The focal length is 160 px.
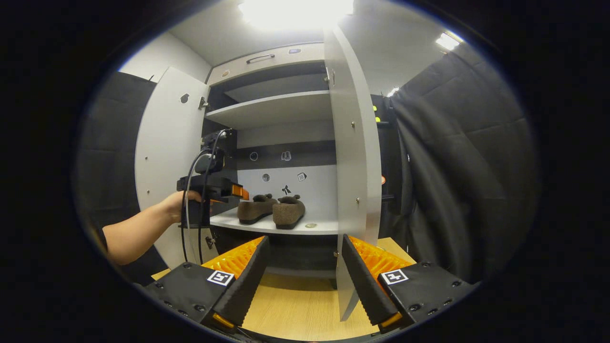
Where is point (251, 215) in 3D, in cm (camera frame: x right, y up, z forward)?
(-18.5, -15.6, 48.1)

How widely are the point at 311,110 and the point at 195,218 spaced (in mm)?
577

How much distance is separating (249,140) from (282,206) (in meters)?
0.512

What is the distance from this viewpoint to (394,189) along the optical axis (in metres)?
1.014

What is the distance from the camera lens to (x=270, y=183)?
757mm

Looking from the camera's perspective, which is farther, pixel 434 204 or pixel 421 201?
pixel 421 201

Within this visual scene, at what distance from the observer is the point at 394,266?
7.7cm

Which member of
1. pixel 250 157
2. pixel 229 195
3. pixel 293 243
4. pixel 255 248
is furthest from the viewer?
pixel 250 157

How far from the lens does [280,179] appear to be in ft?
2.461

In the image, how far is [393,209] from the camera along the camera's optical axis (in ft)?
3.301

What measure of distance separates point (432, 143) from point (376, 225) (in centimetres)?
96.3

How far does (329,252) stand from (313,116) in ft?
2.160

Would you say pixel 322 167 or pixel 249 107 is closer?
pixel 249 107

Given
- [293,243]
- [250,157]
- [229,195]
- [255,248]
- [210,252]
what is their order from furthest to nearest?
[250,157] > [293,243] > [210,252] > [229,195] > [255,248]

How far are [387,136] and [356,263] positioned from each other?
47.71 inches

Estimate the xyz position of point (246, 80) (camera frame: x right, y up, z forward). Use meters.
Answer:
(-0.250, 0.456, 0.492)

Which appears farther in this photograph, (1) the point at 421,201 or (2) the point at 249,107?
(1) the point at 421,201

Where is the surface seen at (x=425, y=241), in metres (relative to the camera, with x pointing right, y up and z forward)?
(0.814, -0.514, 0.703)

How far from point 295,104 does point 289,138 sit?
26.0cm

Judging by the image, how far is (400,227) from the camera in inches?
38.86

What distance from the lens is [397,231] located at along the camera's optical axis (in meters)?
0.993

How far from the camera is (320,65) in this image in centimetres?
42.7

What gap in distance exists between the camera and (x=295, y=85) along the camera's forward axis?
59.4cm
